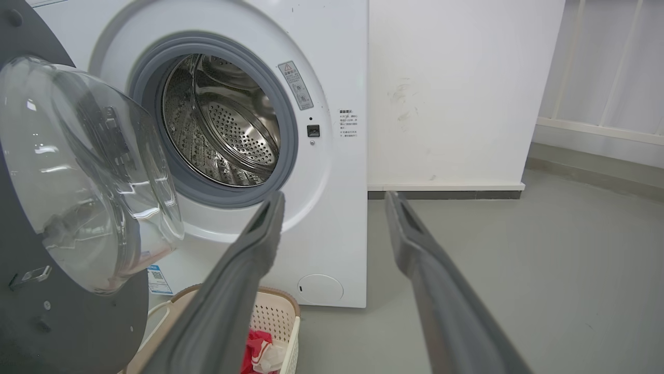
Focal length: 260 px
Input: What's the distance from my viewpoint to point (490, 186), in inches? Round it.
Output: 42 in
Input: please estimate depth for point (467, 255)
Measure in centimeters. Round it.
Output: 83 cm
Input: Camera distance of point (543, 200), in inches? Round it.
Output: 42 in
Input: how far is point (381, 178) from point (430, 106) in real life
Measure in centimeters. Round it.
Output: 35 cm
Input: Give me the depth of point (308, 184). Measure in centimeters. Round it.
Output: 52 cm
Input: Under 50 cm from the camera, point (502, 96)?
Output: no
